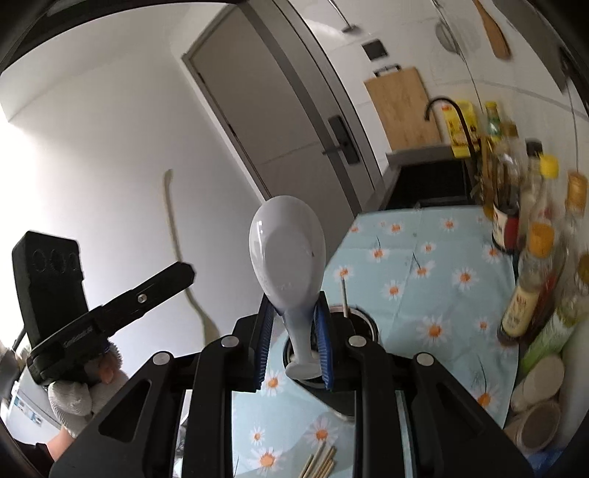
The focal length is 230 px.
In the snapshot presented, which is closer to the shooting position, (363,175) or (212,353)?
(212,353)

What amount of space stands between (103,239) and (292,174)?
4.135 feet

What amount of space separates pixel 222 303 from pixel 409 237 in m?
1.355

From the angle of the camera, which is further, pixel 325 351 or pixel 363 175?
pixel 363 175

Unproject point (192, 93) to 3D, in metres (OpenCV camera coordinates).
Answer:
(-0.740, -1.122, 1.284)

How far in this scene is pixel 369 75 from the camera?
76.0 centimetres

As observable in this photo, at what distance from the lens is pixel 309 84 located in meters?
0.954

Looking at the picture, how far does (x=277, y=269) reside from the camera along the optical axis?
100 millimetres

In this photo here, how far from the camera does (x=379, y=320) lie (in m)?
0.386

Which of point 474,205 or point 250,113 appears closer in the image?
point 474,205

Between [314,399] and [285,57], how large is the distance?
1374 millimetres

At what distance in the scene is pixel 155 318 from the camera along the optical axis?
1.164 m

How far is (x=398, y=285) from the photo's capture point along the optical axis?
429 millimetres

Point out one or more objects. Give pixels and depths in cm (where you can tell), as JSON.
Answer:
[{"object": "black utensil holder", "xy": [357, 323]}, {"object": "chopstick", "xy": [344, 295]}, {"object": "daisy tablecloth", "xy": [423, 257], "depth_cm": 44.8}, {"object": "white ceramic spoon", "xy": [287, 257], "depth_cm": 9.9}]

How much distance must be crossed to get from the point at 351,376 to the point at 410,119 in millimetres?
1060

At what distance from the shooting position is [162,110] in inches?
45.05

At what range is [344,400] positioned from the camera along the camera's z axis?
19.9 cm

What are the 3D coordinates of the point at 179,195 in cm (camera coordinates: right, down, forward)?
(-72.1, -31.2, 130.2)
